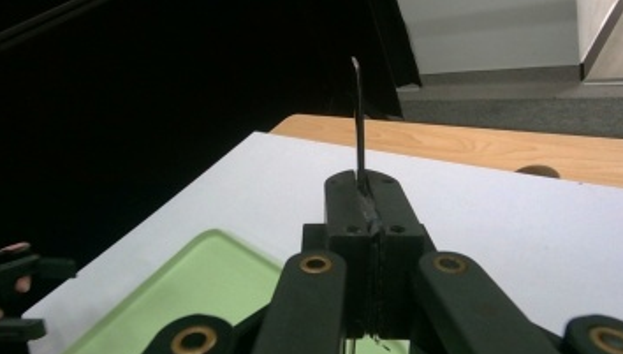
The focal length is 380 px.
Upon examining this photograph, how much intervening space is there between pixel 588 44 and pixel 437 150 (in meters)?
1.457

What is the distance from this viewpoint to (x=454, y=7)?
1682 mm

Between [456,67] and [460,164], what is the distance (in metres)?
1.605

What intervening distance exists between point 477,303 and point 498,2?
1817 millimetres

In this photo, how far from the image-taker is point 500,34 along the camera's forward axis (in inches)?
63.77

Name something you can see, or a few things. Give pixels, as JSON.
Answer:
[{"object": "thin handle", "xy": [359, 129]}]

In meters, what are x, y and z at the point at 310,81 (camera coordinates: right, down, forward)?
(-0.002, -0.381, 1.539)

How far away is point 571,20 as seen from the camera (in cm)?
140.9

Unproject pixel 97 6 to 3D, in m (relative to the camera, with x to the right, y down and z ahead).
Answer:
(-0.560, -0.448, 1.024)

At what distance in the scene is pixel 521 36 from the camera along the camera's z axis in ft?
5.145

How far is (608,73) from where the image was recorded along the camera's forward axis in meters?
1.475

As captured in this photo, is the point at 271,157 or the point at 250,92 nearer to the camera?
the point at 271,157

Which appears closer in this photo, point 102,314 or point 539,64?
point 102,314

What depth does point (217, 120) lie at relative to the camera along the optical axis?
128.1 centimetres

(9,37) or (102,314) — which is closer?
(102,314)

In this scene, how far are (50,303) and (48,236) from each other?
48.7cm

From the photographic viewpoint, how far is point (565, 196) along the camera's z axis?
352 mm

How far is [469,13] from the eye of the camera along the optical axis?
65.25 inches
